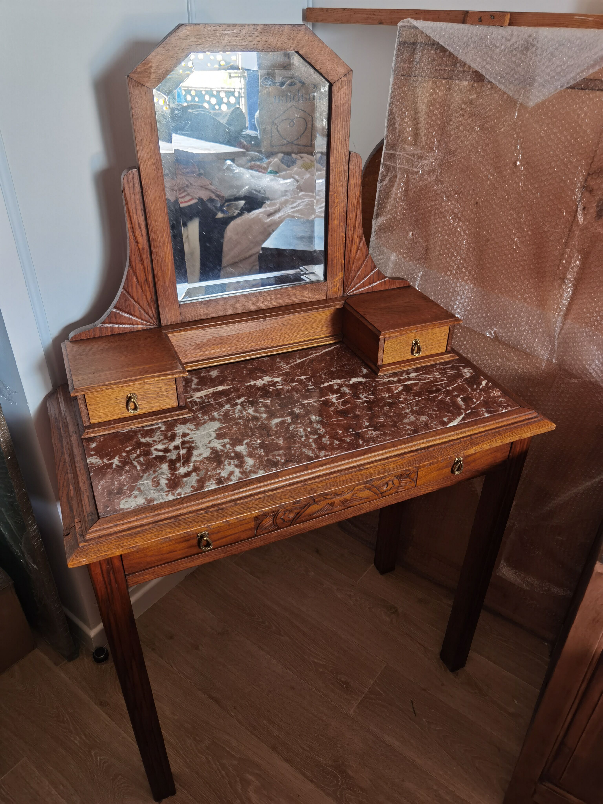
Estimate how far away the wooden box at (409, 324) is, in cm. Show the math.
Edge pixels: (342, 321), (461, 321)
Physical span ≈ 24.6 cm
Apparent span = 461 − 342 = 119 px
Focal length ≈ 580 px
Depth = focal length × physical span / apparent span = 580 × 24.6 / 119 = 119.9 cm
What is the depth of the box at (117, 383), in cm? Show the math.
Edge pixels: (68, 389), (186, 370)
Physical span ≈ 20.7 cm
Apparent span = √((186 − 68)² + (389 − 370)²) = 120 px
Depth = focal length × physical span / apparent span = 580 × 20.7 / 120 = 100.0 cm
